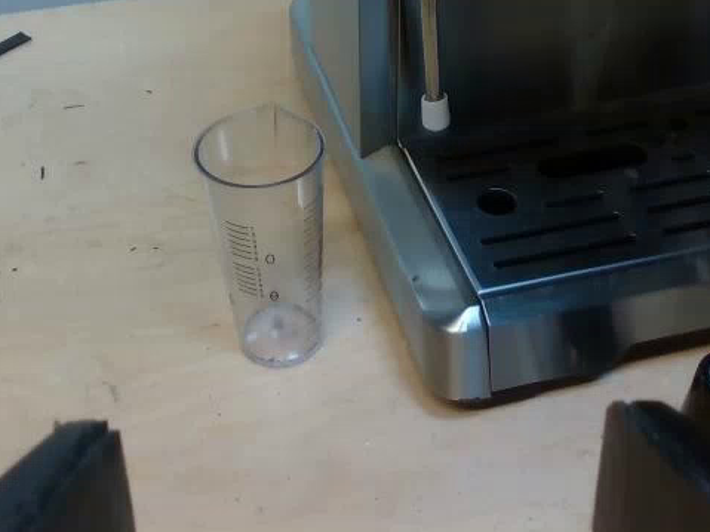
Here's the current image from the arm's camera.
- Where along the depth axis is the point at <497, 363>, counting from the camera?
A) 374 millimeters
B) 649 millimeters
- A)
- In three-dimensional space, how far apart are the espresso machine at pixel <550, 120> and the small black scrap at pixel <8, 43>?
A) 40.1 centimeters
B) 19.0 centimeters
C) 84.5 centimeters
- A)
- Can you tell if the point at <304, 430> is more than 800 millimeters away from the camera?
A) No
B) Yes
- A)
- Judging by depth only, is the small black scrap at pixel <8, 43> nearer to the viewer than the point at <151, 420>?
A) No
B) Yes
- A)
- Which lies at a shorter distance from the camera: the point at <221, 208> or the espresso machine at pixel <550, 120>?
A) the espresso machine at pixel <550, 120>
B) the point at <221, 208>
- B)
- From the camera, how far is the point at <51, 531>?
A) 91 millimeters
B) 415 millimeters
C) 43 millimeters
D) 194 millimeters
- A)
